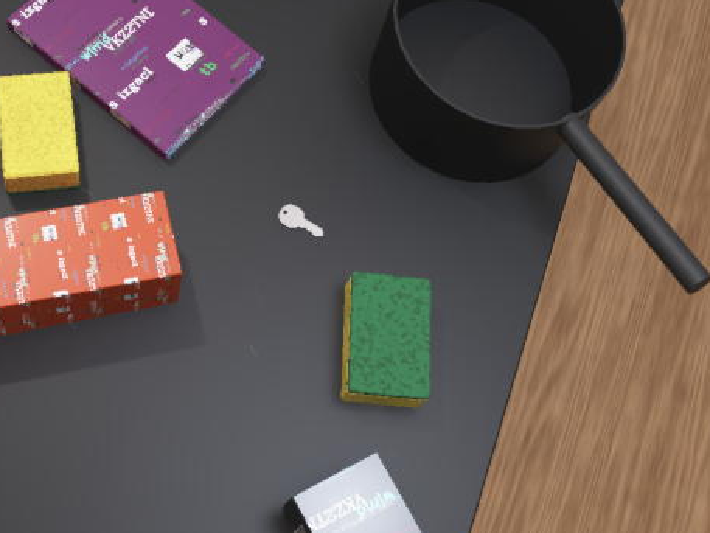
How far does the camera sit from the point at [446, 83]?
108.6 cm
Is the point at [70, 224] or the point at [121, 19] the nearer one?
the point at [70, 224]
Pick the farther one: the point at [435, 67] or the point at [355, 516].
the point at [435, 67]
The sponge near [386, 341]: less than 200 cm from camera?
yes
distance from camera to the point at [297, 212]?
101.4 cm
What's the z-distance of the point at [165, 55] from the camera?
102.8 cm
